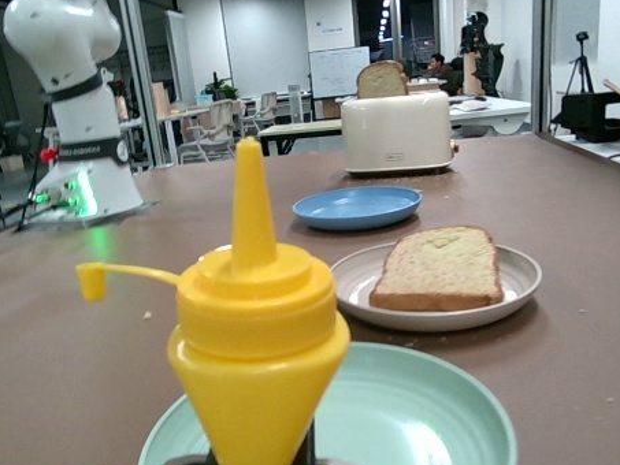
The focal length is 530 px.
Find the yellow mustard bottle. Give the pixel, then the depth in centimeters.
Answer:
(256, 367), 10.2 centimeters

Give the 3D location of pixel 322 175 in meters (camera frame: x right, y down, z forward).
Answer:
(0.028, -0.127, 1.195)

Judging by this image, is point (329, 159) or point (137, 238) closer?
point (137, 238)

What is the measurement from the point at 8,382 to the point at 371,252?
36.6cm

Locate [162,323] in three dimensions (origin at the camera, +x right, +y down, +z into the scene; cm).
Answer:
(-14.4, 8.8, 51.2)

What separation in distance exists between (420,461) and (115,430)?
20.1 cm

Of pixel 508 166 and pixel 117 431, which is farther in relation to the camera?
pixel 508 166

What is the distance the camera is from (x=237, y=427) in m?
0.107

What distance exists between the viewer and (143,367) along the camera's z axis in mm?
430

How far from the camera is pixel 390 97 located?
1145 millimetres

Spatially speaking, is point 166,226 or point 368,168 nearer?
point 166,226

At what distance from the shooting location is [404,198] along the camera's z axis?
0.842m

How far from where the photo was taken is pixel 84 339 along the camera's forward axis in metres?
0.490

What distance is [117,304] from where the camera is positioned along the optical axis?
1.875 ft

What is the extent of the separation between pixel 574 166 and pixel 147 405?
3.135 ft

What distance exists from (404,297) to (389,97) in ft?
2.449

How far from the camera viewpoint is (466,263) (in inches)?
19.88

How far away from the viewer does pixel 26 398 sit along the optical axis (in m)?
0.398
